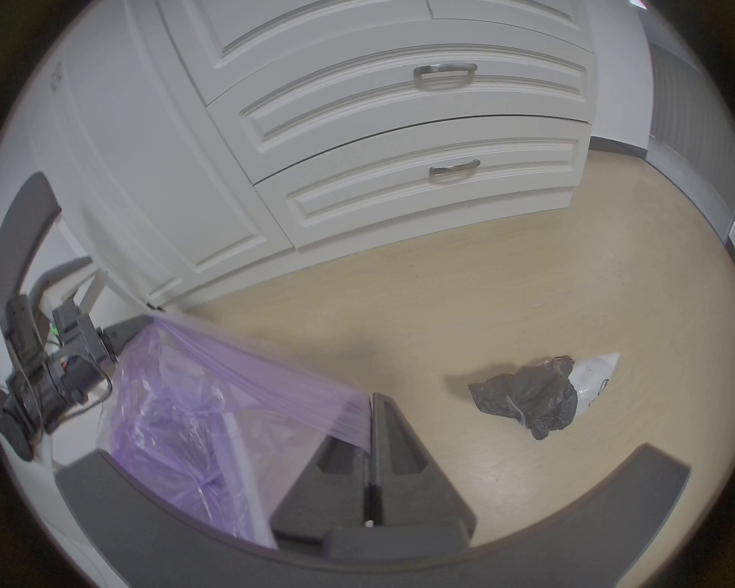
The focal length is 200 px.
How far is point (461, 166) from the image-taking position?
1.091 ft

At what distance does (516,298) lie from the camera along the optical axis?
0.32m

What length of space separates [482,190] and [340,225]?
337mm

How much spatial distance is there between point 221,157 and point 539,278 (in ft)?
2.22

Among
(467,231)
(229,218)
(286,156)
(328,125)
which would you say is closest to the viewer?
(328,125)

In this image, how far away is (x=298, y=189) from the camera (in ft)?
1.19

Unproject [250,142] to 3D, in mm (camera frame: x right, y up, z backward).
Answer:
(-213, 275, -273)

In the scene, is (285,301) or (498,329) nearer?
(498,329)

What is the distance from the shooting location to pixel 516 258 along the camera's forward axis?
1.222 feet

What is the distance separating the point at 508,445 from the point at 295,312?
0.49m

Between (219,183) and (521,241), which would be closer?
(219,183)

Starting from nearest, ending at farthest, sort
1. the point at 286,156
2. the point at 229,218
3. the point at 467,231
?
the point at 286,156
the point at 229,218
the point at 467,231

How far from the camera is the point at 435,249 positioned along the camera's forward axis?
453 mm

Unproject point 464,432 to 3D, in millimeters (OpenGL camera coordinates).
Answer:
(138, -197, -232)

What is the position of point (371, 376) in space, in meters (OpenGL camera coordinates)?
(0.006, -0.141, -0.326)

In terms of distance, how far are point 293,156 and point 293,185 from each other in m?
0.06

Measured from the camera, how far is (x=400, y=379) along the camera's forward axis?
30.9 centimetres

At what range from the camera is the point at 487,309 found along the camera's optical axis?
12.99 inches

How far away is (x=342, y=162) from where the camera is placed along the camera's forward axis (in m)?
0.33

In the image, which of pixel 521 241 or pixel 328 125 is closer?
pixel 328 125

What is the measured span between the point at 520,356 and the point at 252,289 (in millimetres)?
699

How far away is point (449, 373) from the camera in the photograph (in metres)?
0.29

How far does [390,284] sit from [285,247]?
280mm
